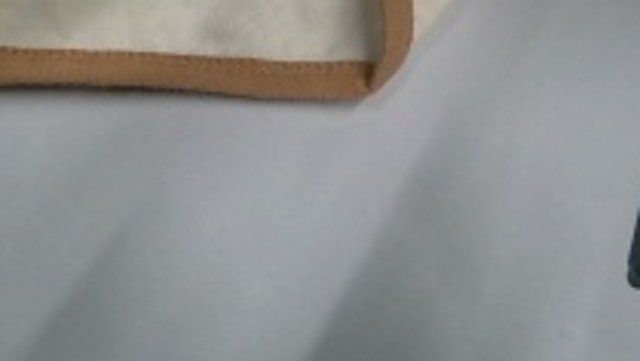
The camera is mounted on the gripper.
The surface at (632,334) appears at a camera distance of 14.8 centimetres.
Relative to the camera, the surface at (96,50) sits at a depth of 14.1 centimetres.
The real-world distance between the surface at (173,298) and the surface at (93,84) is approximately 4.8 centimetres.
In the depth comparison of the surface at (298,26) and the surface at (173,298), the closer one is the surface at (173,298).
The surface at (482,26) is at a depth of 17.5 centimetres.
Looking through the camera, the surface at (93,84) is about 13.7 centimetres away.
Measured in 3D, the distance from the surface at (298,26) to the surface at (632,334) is 9.8 centimetres.
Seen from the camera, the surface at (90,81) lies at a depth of 13.5 centimetres.
